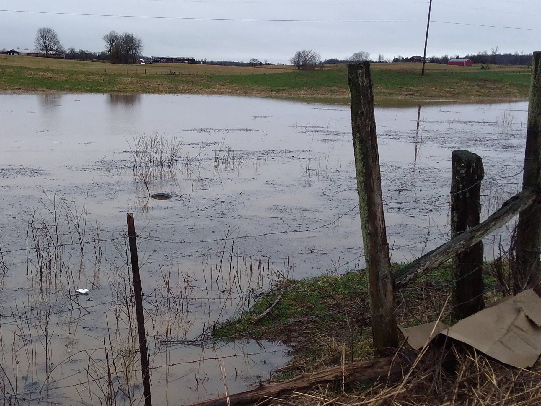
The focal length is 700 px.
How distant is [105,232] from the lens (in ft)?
34.2

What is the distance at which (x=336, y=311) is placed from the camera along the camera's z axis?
7065mm

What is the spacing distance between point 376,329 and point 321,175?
12171 mm

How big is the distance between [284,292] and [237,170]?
31.8 ft

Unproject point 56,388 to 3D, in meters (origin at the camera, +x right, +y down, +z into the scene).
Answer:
(-1.79, 1.55, 5.68)

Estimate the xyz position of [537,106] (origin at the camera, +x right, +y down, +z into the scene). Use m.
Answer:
(2.00, -0.72, 5.59)

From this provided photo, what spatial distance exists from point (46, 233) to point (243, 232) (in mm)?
3002

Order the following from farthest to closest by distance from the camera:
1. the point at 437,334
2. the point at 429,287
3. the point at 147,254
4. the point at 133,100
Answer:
the point at 133,100 → the point at 147,254 → the point at 429,287 → the point at 437,334

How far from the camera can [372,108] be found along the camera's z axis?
4758 mm

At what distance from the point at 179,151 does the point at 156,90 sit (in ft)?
114

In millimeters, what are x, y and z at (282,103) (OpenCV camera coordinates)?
(688, -6293, 45619)

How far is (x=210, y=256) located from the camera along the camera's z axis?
31.0ft

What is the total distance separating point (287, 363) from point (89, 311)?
7.93ft

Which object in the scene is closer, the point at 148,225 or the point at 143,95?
the point at 148,225

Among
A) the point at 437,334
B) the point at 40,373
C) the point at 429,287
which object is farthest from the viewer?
the point at 429,287

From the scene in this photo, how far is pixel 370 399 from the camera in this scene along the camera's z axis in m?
4.31

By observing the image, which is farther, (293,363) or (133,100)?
(133,100)

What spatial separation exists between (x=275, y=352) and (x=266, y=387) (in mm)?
1825

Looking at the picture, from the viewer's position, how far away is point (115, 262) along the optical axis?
29.7ft

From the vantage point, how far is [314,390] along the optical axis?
4.62 meters

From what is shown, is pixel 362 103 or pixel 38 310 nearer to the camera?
pixel 362 103

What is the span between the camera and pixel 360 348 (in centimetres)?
586

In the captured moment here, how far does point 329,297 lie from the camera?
7.53 m
